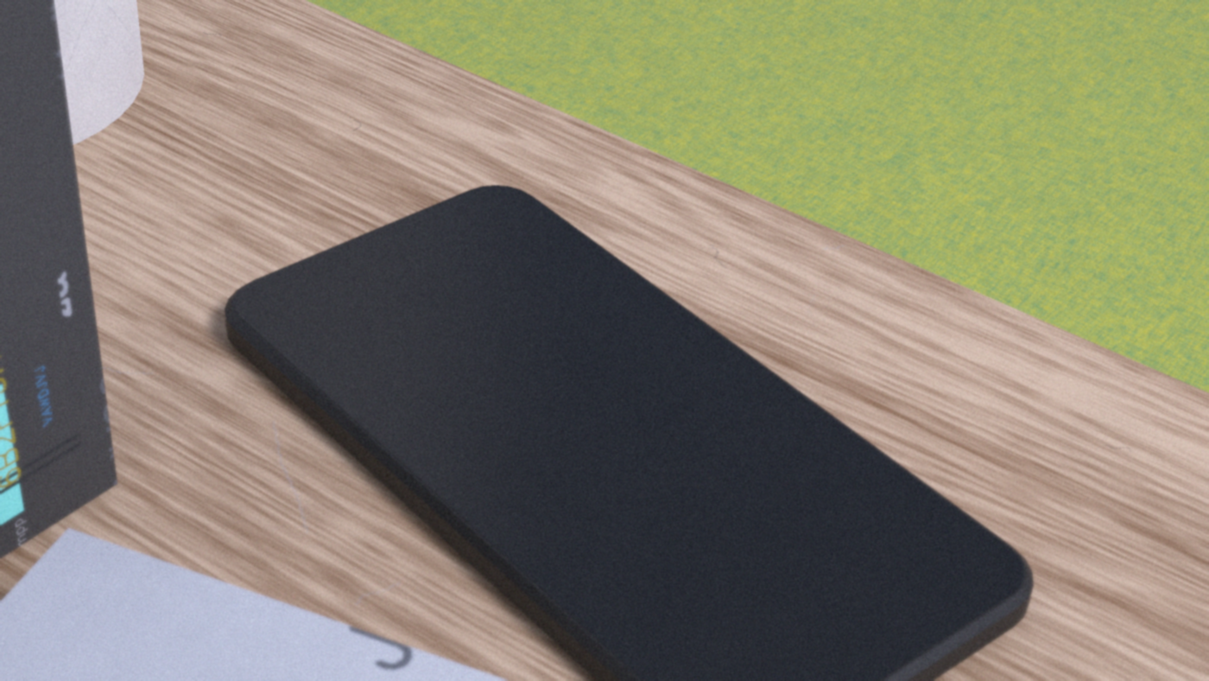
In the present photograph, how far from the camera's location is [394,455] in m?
0.394

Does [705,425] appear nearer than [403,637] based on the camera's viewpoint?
No

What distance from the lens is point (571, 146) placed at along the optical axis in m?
0.494

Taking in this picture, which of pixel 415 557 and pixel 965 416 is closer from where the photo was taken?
pixel 415 557

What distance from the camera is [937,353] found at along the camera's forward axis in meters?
0.438

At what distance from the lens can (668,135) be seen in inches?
88.47

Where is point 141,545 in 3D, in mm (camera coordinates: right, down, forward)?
(-84, 37, 384)

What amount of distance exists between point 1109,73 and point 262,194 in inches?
80.21

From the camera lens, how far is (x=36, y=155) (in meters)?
0.344

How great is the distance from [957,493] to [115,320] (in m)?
0.174

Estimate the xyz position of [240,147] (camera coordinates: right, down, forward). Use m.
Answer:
(-0.084, -0.044, 0.488)

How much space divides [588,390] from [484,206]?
0.215ft

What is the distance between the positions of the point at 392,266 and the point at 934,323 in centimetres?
11.4

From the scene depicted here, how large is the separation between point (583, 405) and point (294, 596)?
0.224 feet

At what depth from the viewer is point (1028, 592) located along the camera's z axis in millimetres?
374

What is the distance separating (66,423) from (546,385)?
0.091 m

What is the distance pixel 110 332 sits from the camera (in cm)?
43.2

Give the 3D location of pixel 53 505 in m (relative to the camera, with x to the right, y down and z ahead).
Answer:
(-0.099, 0.030, 0.384)

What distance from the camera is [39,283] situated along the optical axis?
0.357 m

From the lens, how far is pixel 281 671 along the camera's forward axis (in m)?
0.325

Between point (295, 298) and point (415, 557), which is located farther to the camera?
point (295, 298)
